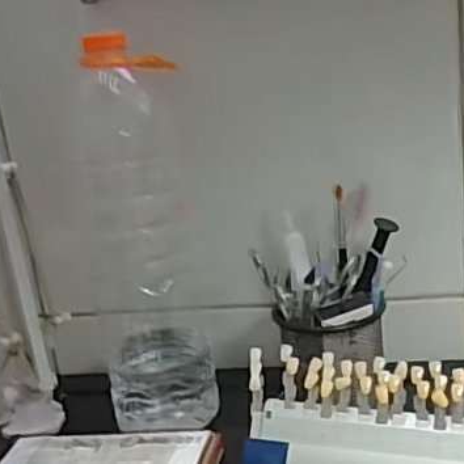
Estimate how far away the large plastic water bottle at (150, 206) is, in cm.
58.0
